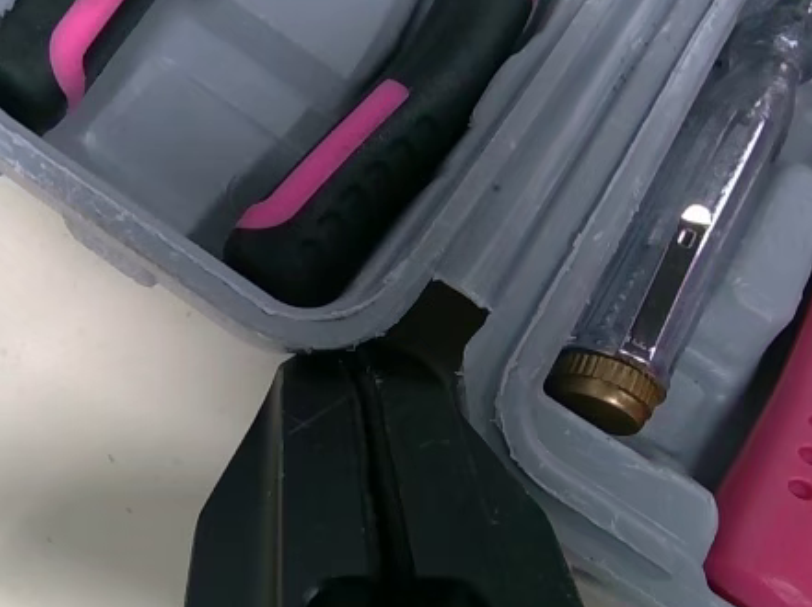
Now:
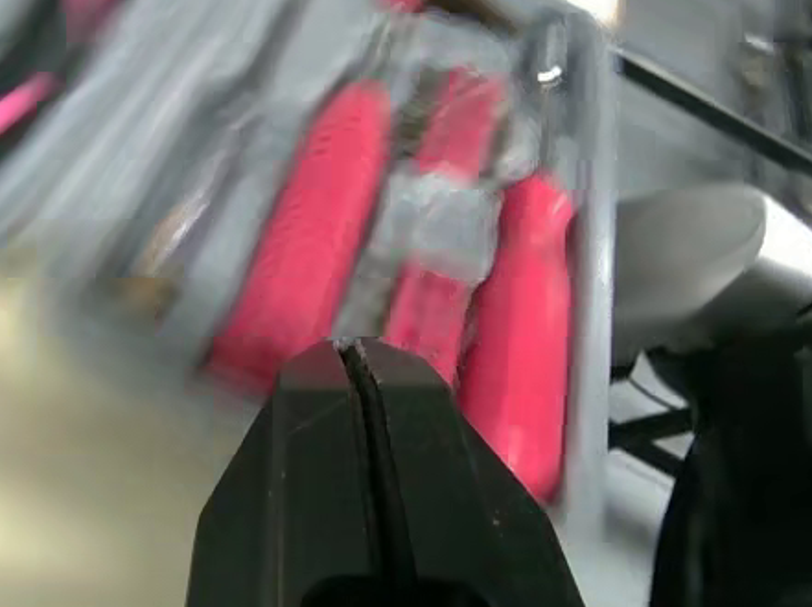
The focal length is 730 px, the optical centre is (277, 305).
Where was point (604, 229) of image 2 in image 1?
out of view
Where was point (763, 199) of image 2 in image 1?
out of view
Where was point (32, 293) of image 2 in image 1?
hidden
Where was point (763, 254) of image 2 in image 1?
out of view
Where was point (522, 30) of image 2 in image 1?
out of view
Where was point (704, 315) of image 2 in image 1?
out of view
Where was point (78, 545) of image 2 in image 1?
out of view
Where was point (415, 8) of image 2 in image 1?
out of view
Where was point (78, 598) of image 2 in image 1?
out of view
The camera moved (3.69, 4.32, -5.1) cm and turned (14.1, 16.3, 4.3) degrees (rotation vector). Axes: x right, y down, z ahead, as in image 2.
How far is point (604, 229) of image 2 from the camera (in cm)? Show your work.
Same point in image 1: out of view, so can't triangulate
Estimated depth ~ 19.5 cm
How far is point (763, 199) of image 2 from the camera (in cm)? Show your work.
Same point in image 1: out of view, so can't triangulate
Estimated depth ~ 33.7 cm
